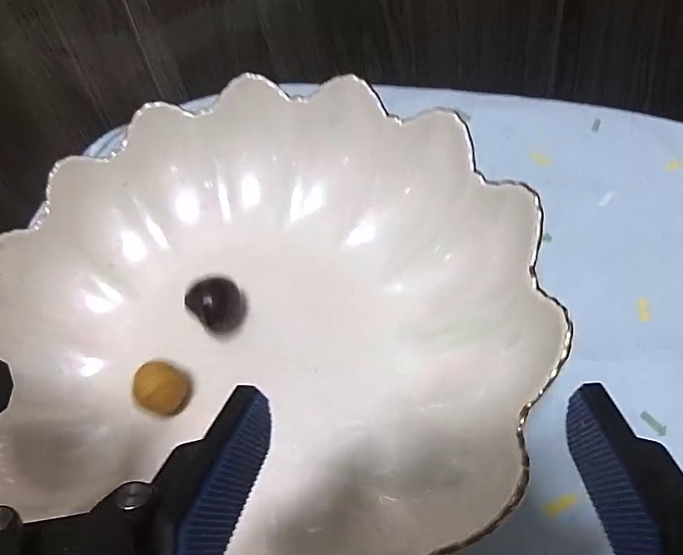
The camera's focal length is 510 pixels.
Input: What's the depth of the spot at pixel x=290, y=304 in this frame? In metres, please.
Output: 0.267 m
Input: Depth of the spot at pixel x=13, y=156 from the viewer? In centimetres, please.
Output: 41.7 cm
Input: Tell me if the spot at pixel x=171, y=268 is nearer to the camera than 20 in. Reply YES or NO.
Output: YES
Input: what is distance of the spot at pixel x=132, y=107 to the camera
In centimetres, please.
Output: 43.2 cm
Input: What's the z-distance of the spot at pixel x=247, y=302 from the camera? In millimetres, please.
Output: 272 mm
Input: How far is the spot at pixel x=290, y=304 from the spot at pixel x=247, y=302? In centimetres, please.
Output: 2.4 cm
